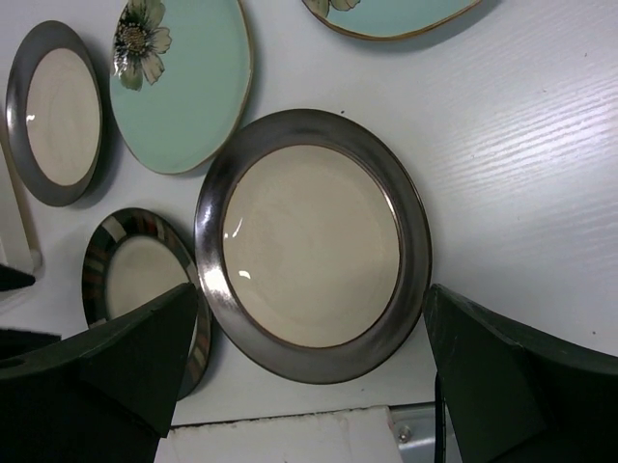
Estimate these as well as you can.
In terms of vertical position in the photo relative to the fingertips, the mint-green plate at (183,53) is further up.
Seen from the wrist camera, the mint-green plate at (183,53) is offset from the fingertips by 13 cm to the left.
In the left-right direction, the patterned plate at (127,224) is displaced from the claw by 21 cm to the left.
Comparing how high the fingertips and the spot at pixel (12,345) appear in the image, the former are higher.
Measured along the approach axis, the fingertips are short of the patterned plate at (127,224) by 21 cm.
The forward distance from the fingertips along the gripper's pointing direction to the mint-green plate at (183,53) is 31 cm.
